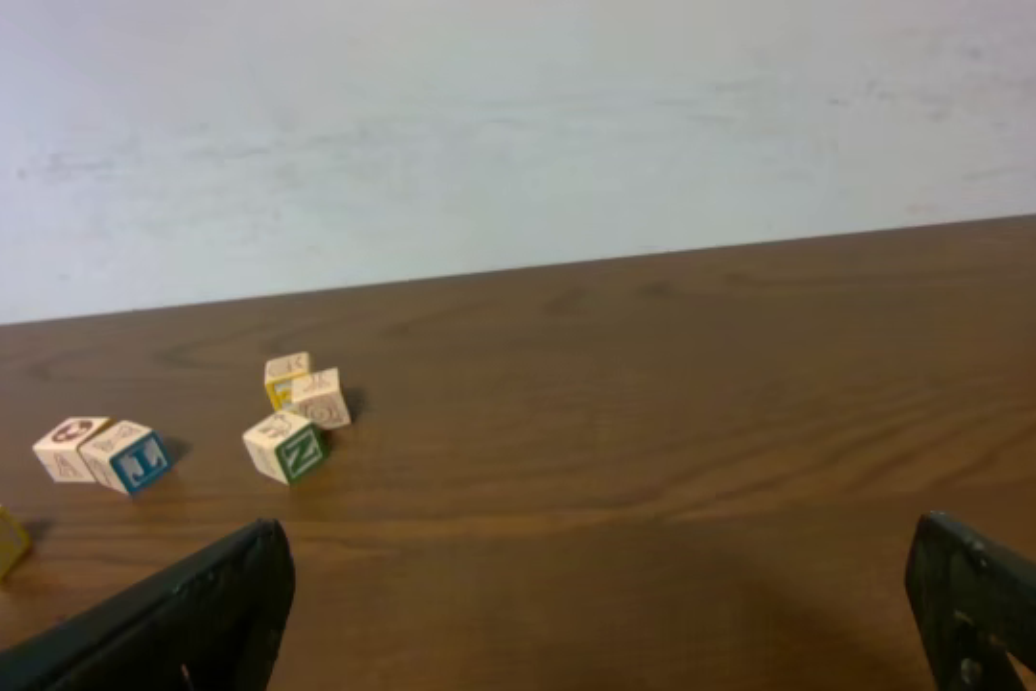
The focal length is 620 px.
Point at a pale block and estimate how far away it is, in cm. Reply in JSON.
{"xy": [58, 448], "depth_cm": 37.3}
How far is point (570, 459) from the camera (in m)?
0.372
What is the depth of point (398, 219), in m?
0.586
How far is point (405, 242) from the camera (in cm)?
59.8
